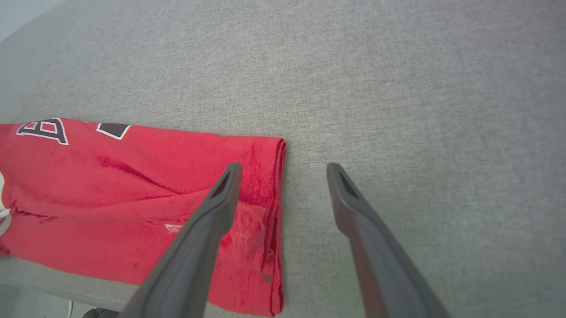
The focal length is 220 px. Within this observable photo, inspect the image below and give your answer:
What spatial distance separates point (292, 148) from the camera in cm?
15.9

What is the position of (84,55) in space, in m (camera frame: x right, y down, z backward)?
(-0.256, -0.130, -0.267)

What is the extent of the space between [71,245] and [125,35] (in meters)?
0.238

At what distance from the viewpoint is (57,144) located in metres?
0.210

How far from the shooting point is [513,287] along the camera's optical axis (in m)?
0.113

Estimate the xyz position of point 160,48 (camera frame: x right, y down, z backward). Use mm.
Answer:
(-128, -113, -223)

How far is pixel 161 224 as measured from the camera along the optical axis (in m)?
0.163

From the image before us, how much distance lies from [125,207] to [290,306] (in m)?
0.147

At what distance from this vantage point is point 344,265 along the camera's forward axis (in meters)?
0.138

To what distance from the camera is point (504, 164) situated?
125mm

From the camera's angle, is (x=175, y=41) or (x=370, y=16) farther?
(x=175, y=41)

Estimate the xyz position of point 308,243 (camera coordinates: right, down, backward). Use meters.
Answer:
(0.018, 0.059, -0.145)

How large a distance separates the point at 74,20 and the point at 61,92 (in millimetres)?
159

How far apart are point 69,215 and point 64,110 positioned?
0.440 ft

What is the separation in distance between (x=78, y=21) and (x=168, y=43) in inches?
9.06

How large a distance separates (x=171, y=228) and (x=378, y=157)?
15.8 cm

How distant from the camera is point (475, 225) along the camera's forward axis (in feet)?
0.405

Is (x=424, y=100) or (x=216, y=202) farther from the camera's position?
(x=424, y=100)

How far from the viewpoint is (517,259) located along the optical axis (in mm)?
115

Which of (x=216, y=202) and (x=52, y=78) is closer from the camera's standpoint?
(x=216, y=202)

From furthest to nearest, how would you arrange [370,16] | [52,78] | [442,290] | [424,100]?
1. [52,78]
2. [370,16]
3. [424,100]
4. [442,290]

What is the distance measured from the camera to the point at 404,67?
15.2 centimetres

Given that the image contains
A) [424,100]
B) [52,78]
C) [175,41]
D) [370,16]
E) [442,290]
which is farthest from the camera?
[52,78]
